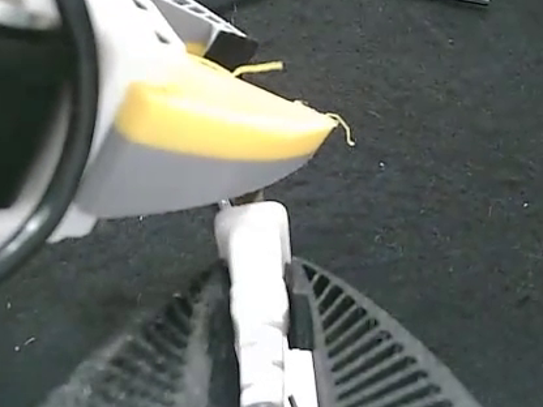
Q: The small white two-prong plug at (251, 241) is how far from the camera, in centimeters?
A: approximately 12.3 centimeters
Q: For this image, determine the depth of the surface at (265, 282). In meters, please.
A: approximately 0.120 meters
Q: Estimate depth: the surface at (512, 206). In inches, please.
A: approximately 9.4 inches
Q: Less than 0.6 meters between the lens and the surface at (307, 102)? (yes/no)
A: yes
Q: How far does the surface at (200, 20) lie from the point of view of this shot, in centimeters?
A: approximately 14.2 centimeters
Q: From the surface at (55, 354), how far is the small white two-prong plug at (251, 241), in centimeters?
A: approximately 10.4 centimeters
